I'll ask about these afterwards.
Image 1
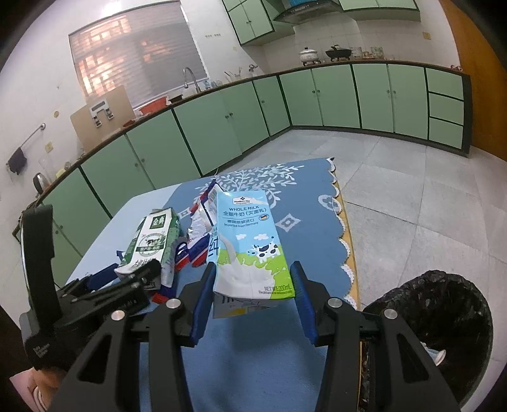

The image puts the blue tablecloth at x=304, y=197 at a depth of 26.2 cm.
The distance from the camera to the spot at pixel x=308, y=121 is 209.7 cm.
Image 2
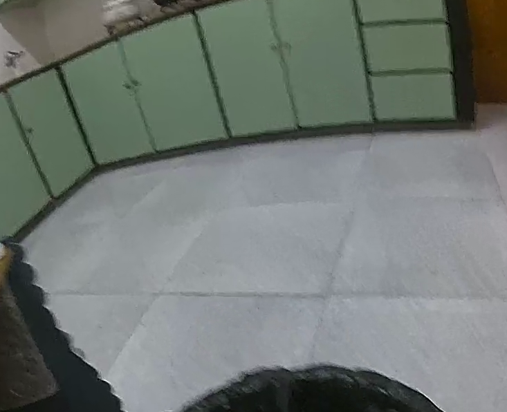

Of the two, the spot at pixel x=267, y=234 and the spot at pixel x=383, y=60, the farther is the spot at pixel x=383, y=60.
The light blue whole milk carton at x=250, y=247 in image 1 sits 13.5 cm from the camera.
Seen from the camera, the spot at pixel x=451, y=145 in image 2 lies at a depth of 167.4 cm.
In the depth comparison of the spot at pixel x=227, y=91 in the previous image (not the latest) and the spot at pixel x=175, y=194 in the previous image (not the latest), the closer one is the spot at pixel x=175, y=194 in the previous image (not the latest).
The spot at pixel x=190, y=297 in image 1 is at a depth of 8.2 cm.
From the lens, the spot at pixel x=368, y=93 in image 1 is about 134.0 cm away.
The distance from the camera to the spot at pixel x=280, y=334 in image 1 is 13.7 cm.
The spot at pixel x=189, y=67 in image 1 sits 170.7 cm from the camera.
